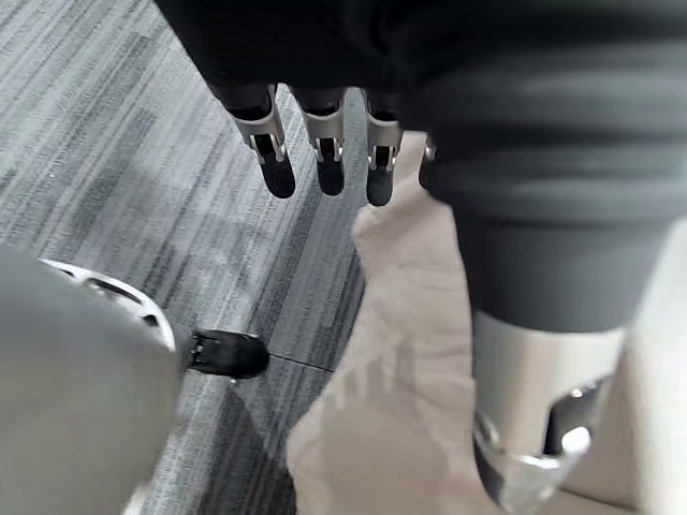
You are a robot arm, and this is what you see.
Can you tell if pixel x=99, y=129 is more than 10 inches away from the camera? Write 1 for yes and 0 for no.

1

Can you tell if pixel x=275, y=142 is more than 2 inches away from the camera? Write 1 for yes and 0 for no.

1

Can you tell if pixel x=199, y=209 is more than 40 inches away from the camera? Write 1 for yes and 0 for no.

0

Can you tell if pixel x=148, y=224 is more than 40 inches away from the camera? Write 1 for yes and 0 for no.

0

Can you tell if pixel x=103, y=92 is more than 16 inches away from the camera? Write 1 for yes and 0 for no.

1

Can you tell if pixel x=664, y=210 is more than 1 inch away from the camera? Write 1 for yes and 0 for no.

1

